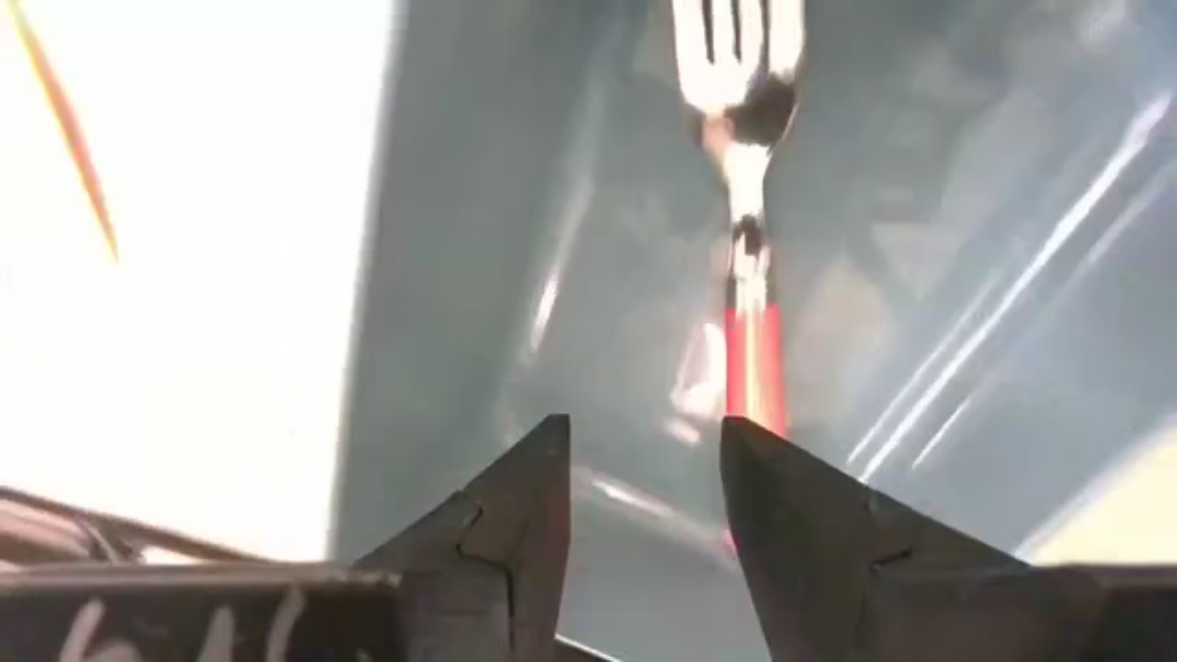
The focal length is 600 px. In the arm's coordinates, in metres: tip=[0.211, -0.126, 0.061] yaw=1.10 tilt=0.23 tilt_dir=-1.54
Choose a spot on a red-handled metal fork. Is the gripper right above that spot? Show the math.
Red-handled metal fork: at (745, 276)
Going straight down, the gripper lands at: (678, 299)
Error right in the image ≈ 0.018 m
Error up in the image ≈ 0.008 m
Image right, in the arm's axes = (cos(yaw), sin(yaw)) = (cos(1.10), sin(1.10)) = (0.454, 0.891)
Image up, in the arm's axes = (-sin(yaw), cos(yaw)) = (-0.891, 0.454)
Move = error right × image right + error up × image up = 0.018 × (0.454, 0.891) + 0.008 × (-0.891, 0.454) = (0.001, 0.020) m
New position = tip + move = (0.211, -0.126) + (0.001, 0.020) = (0.212, -0.106) m
Distance to move = √(0.001² + 0.020²) = 0.02002 m
Lined up (within 0.02 m)? 0.02002 ≥ 0.02, so no
